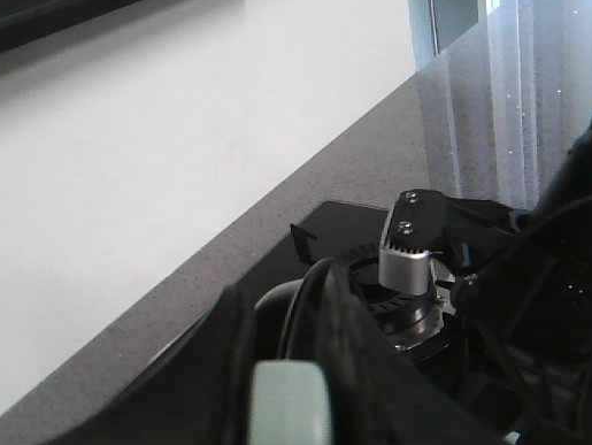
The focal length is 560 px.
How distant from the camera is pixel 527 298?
0.28 meters

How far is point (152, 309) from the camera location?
65.9 cm

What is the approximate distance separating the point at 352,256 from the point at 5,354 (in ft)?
1.15

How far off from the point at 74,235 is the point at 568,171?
1.567ft

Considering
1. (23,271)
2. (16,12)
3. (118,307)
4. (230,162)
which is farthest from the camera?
(230,162)

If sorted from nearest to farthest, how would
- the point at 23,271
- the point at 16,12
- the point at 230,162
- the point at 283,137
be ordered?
the point at 16,12 < the point at 23,271 < the point at 230,162 < the point at 283,137

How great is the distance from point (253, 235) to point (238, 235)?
2.3 cm

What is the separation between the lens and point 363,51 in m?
0.93

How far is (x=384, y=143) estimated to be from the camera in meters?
0.88

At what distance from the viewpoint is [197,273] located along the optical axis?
70.0cm

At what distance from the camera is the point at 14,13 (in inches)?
17.11

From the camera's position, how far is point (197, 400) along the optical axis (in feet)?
0.25

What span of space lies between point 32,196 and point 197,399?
20.58 inches

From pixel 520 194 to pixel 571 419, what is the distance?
18.38 inches

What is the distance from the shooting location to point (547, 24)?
3.732 feet

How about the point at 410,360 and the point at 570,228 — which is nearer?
the point at 570,228

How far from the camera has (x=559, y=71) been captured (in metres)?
0.94

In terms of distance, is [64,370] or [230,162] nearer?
[64,370]

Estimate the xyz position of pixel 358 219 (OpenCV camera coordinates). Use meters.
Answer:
(0.078, -0.004, 0.711)

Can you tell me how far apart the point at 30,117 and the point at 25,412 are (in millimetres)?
284

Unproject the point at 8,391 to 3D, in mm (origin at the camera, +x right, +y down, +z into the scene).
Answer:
(-280, 164, 561)

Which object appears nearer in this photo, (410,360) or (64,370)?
(410,360)

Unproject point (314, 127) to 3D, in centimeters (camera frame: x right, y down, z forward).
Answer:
(2.8, -14.7, 86.5)
